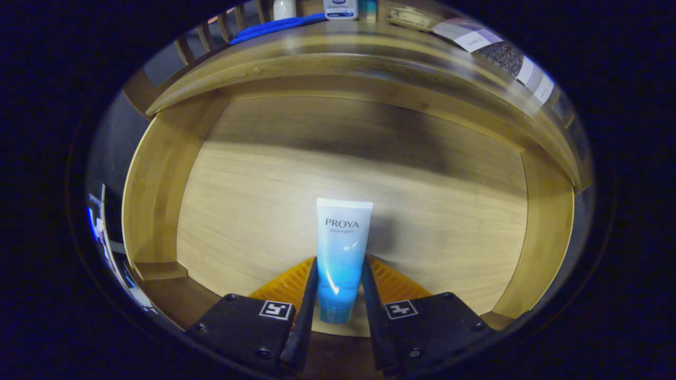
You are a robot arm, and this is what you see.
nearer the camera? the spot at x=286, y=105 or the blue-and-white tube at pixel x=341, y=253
the blue-and-white tube at pixel x=341, y=253
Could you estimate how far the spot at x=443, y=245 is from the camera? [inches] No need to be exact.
roughly 6 in
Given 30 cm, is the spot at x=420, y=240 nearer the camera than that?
yes
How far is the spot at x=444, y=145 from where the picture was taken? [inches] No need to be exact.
roughly 7 in
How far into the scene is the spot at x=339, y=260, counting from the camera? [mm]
roughly 117 mm
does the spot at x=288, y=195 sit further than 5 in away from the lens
yes
